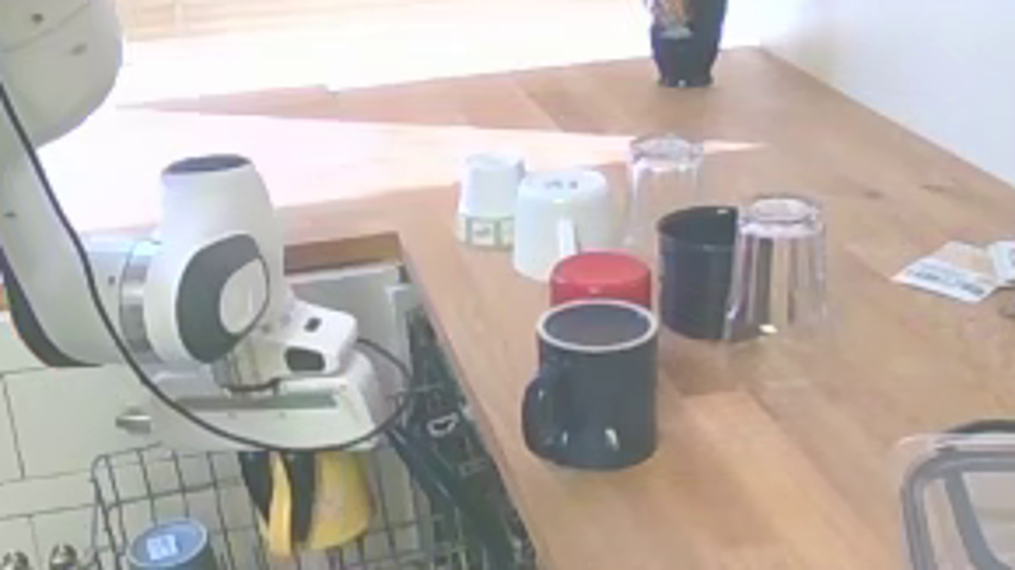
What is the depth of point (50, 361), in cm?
99.7
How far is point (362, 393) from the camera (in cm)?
110.4
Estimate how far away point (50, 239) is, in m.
0.963
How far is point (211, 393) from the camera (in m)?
1.130
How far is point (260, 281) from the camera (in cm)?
100.7
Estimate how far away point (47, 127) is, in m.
0.839
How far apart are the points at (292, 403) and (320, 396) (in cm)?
2.5
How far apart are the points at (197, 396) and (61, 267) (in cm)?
20.3
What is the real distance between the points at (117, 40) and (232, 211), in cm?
23.0
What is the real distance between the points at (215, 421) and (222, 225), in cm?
21.3
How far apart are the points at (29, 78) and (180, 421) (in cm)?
41.6
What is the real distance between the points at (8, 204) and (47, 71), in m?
0.146
